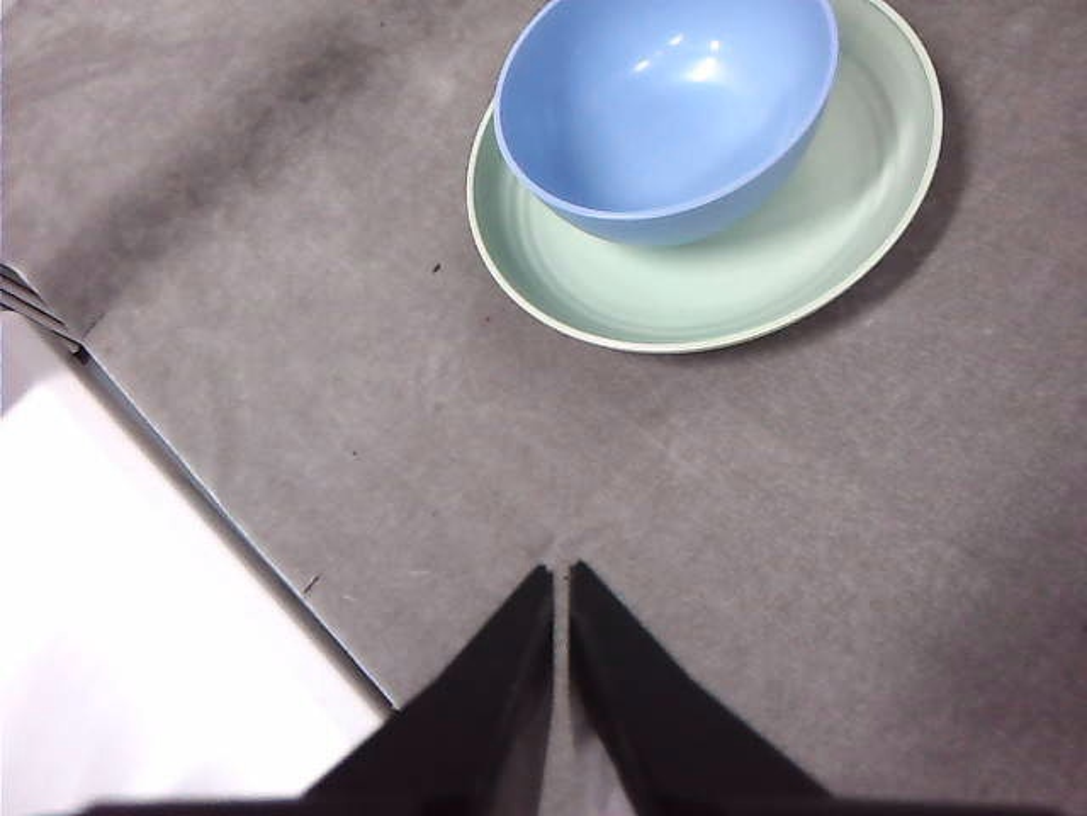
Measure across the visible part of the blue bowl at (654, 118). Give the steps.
Real size ≈ 12.7 cm
Edges: (495, 122), (814, 122)
Apparent size = 814 - 495 = 319 px
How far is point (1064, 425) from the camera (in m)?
0.266
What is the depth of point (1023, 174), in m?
0.304
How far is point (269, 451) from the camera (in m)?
0.365
